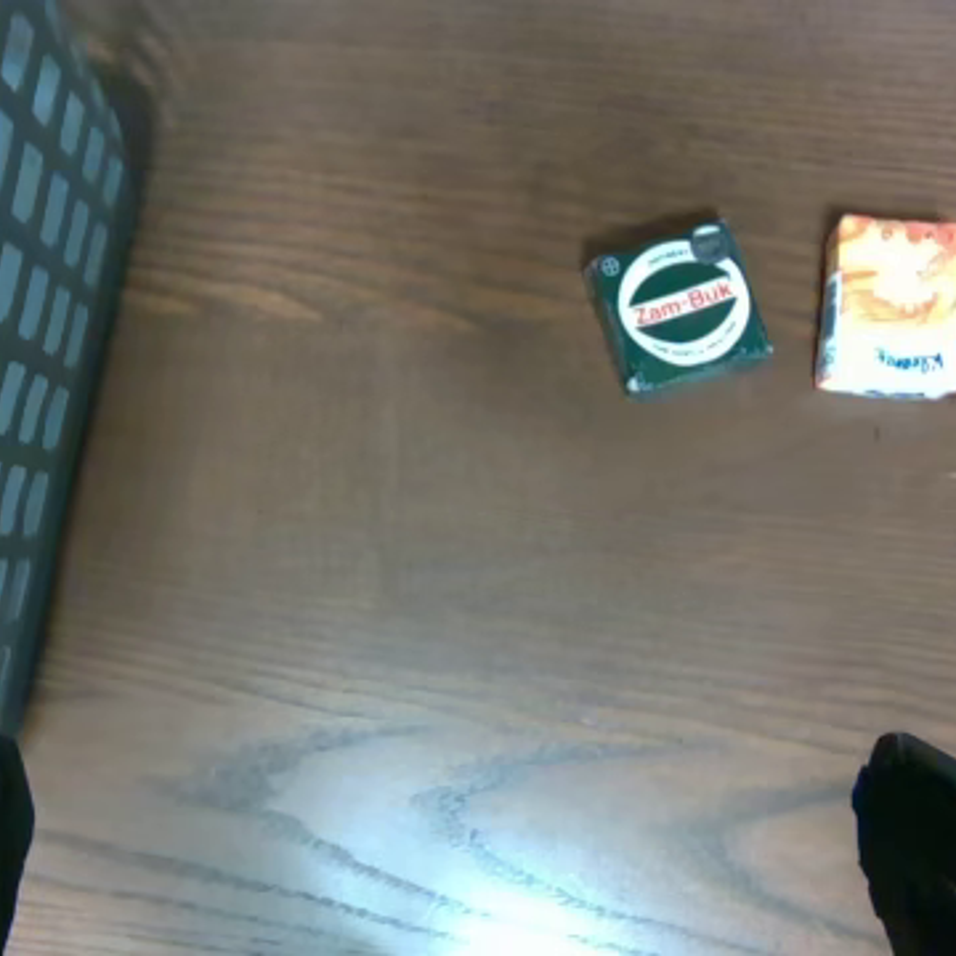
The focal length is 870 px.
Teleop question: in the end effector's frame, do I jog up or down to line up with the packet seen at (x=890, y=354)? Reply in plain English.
Move the gripper down.
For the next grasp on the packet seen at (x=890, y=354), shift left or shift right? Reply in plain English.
Right, that's it.
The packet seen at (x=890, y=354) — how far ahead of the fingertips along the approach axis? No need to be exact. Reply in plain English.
Roughly 28 cm.
